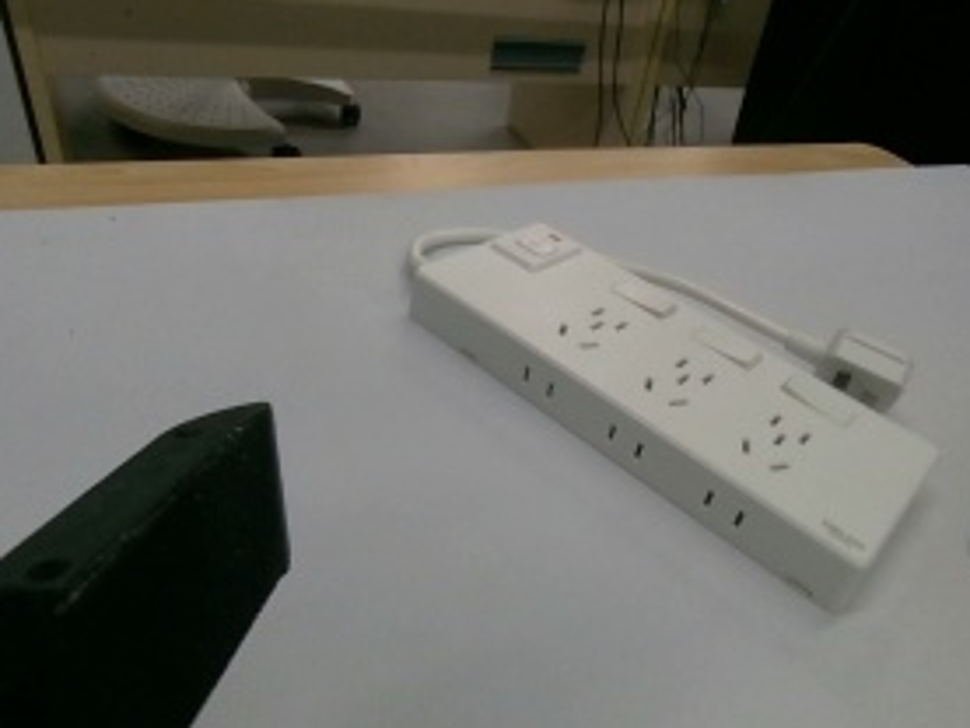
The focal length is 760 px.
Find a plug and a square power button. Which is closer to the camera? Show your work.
Plug: pixel (863, 365), depth ≈ 32.1 cm
Square power button: pixel (537, 246), depth ≈ 35.8 cm
Compare the depths: 32.1 < 35.8
Closer: plug
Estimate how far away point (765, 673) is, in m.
0.230
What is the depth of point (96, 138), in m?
1.716
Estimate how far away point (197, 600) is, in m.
0.076
